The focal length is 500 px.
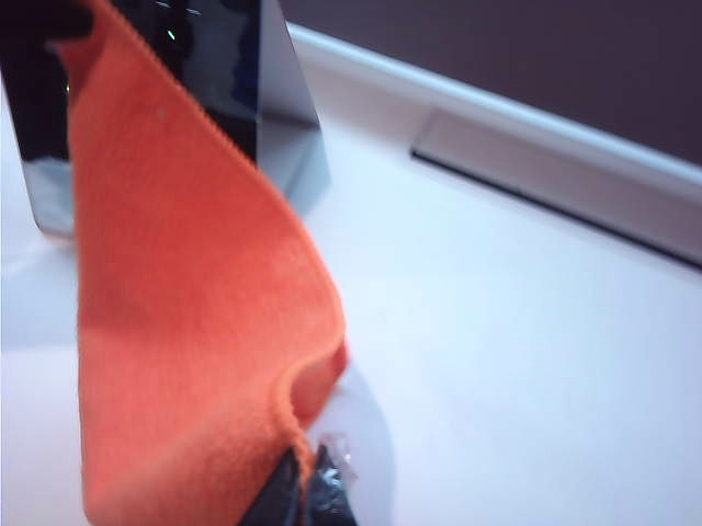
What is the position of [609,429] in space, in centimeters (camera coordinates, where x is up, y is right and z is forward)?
(-12.4, 18.6, 36.9)

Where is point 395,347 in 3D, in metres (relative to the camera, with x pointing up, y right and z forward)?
(-0.069, 0.030, 0.395)

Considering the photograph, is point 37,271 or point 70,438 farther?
point 37,271

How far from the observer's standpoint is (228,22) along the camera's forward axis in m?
0.33

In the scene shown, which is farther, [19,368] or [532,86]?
[532,86]

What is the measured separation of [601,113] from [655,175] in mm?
93

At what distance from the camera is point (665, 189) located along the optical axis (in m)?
0.54

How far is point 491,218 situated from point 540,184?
0.08 meters

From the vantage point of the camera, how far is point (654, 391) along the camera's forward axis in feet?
1.29

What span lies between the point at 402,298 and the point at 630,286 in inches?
8.38

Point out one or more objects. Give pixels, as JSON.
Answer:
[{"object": "cloth", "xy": [188, 308]}, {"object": "mirror", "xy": [236, 66]}]

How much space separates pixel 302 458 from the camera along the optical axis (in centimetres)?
9.0

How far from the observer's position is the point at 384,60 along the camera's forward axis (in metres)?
0.62

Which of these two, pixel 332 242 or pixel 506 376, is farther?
pixel 332 242

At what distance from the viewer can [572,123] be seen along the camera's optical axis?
1.868 ft

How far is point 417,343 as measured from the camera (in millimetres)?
399

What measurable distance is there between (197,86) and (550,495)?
370mm

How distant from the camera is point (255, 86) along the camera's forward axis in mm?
363
